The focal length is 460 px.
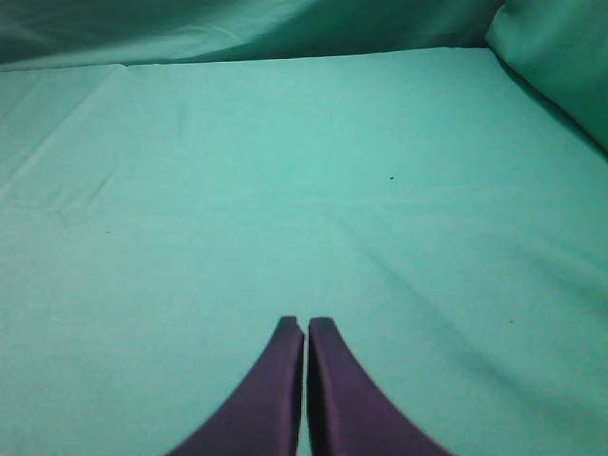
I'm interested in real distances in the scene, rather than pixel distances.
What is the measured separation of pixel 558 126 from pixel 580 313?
9.41 inches

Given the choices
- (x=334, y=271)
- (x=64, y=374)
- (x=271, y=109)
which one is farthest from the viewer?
(x=271, y=109)

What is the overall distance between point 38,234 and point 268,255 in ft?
0.638

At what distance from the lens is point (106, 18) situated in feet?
2.253

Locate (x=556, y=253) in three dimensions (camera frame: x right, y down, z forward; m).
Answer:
(0.172, 0.029, 0.323)

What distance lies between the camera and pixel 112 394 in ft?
0.859

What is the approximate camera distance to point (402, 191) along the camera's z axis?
15.54 inches

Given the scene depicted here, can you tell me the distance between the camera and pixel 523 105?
49.6cm

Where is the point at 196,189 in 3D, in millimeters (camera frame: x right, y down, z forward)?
(-99, -19, 421)

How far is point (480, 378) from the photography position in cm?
25.4

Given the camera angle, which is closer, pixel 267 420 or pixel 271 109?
pixel 267 420

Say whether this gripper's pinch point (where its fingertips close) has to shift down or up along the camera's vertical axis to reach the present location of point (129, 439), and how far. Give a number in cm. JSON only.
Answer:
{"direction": "down", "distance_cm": 9.2}

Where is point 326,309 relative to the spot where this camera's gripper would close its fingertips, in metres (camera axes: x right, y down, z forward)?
(0.014, 0.038, 0.178)

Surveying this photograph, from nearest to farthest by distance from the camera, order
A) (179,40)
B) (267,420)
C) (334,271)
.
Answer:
(267,420)
(334,271)
(179,40)

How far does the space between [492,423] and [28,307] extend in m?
0.296

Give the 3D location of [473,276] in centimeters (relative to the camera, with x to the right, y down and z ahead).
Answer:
(11.2, 4.4, 31.2)

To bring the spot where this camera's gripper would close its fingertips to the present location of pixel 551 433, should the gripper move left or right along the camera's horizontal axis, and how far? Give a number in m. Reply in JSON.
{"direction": "right", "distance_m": 0.120}

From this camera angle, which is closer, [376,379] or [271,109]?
[376,379]

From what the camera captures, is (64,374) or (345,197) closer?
(64,374)

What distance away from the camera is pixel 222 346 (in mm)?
282

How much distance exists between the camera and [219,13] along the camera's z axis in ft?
2.201

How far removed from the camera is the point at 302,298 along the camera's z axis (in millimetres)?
307

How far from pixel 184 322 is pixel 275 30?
49.8 centimetres

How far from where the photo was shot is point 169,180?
1.434 feet

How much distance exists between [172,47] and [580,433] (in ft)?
2.215

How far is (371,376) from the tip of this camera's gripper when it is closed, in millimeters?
158

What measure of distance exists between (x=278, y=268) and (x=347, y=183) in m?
0.117
